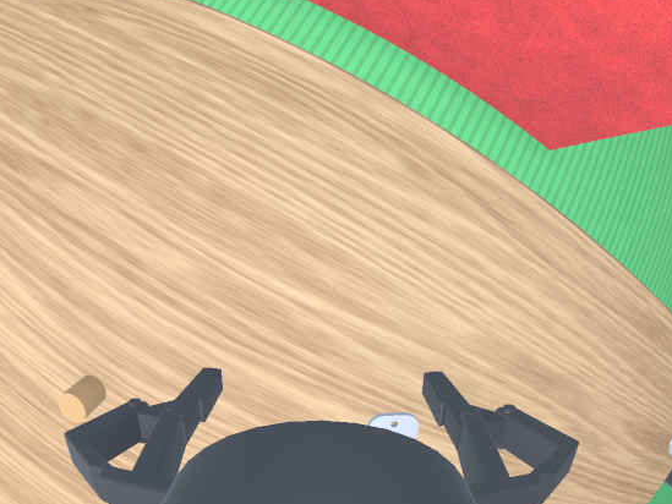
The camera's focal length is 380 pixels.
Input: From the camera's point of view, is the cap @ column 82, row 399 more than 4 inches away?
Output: yes
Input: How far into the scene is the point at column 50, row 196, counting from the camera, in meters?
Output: 0.165 meters
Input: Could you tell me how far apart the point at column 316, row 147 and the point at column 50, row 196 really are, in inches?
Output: 5.7 inches
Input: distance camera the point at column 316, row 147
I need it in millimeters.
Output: 174 millimeters
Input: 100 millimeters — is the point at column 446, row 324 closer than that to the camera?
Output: no
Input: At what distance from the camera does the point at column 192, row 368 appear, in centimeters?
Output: 18.1 centimeters
